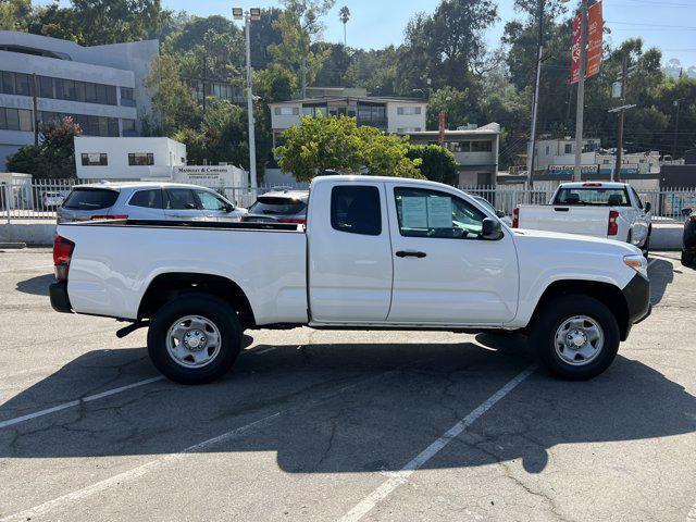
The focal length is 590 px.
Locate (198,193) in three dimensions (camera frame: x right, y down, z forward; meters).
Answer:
(-3.11, -1.41, 12.19)

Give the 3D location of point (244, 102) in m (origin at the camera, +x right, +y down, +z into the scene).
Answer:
(-13.79, -21.01, 77.75)

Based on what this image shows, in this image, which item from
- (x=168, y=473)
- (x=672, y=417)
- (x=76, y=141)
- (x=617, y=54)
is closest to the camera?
(x=168, y=473)

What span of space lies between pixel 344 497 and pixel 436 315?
2330 mm

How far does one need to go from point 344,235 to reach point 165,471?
101 inches

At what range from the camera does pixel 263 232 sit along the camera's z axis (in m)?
5.41

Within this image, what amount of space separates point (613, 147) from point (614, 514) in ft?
239

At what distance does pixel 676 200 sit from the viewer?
18375mm

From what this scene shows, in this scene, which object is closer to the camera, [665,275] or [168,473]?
[168,473]

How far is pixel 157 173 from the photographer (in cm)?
4356

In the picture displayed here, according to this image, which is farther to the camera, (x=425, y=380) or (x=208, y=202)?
(x=208, y=202)

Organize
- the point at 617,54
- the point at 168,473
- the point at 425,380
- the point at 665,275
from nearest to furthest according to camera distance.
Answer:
the point at 168,473, the point at 425,380, the point at 665,275, the point at 617,54

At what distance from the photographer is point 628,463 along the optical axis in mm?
4062

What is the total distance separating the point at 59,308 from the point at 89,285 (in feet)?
1.34

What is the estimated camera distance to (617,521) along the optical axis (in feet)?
11.1

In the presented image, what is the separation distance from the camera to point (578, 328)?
570 cm

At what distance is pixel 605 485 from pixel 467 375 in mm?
2220

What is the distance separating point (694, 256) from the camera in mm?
13281

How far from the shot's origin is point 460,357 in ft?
21.6

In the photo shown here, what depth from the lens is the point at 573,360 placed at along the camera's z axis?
571cm

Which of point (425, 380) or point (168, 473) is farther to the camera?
point (425, 380)

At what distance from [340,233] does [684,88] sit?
78.8 metres

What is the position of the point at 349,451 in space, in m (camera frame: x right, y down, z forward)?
(0.01, 1.38, 4.22)
